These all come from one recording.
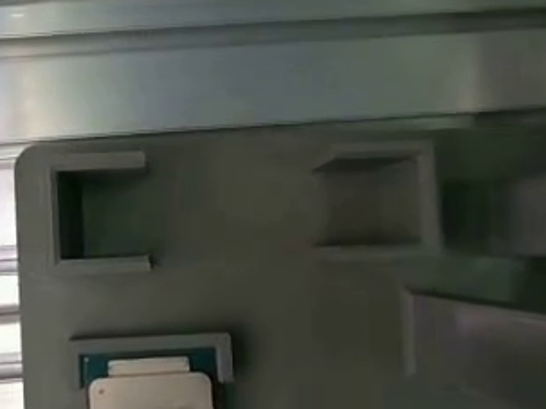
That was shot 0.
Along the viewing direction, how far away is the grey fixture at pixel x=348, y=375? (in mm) 271 mm
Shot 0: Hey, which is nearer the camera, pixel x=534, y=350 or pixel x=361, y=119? pixel x=534, y=350
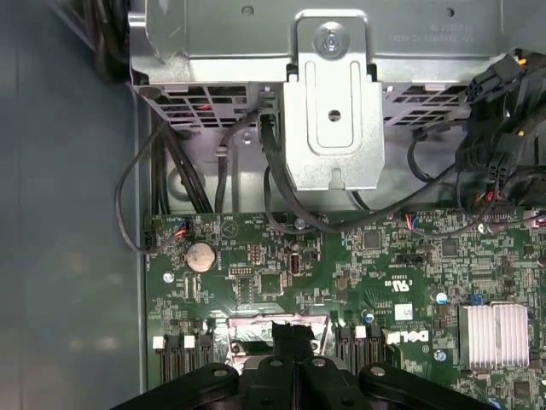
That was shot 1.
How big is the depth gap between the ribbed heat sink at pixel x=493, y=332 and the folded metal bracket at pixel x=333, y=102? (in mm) 77 mm
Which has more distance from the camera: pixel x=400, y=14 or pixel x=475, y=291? pixel x=475, y=291
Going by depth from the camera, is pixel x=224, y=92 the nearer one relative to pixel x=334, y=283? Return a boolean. true
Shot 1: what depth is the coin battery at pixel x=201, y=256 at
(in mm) 237 mm
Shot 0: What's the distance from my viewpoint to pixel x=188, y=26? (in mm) 273 mm
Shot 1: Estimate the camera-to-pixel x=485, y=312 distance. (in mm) 241 mm
